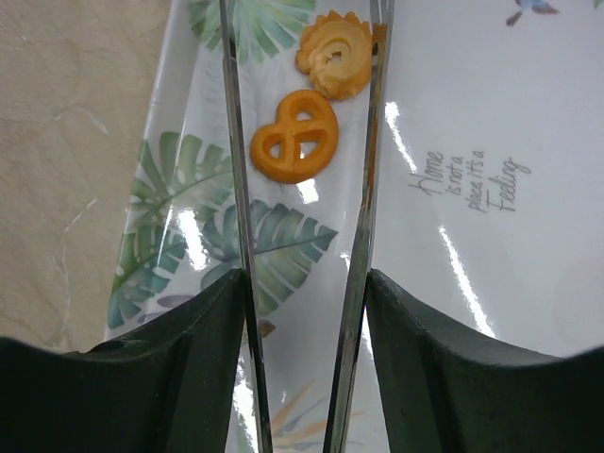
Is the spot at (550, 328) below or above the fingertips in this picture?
below
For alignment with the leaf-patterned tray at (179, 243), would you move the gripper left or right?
left
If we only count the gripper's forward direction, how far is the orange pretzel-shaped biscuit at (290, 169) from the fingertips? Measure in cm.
5.4
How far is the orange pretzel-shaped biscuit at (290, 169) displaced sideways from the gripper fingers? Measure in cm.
0.8 to the left
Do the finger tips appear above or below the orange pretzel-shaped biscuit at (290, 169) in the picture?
below
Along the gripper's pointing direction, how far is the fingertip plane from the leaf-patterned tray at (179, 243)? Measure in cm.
2.8
